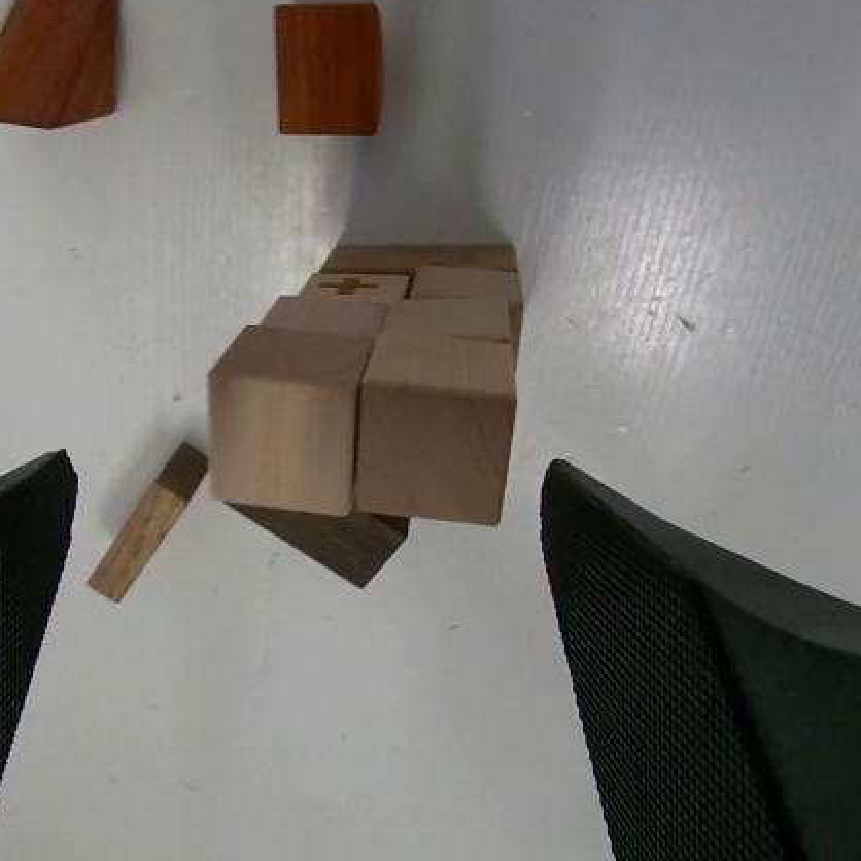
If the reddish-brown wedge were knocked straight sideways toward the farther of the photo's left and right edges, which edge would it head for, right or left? right
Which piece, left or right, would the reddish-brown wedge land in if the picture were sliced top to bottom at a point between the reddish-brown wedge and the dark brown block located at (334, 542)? left
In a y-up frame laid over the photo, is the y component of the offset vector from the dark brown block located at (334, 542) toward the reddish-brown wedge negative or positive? positive
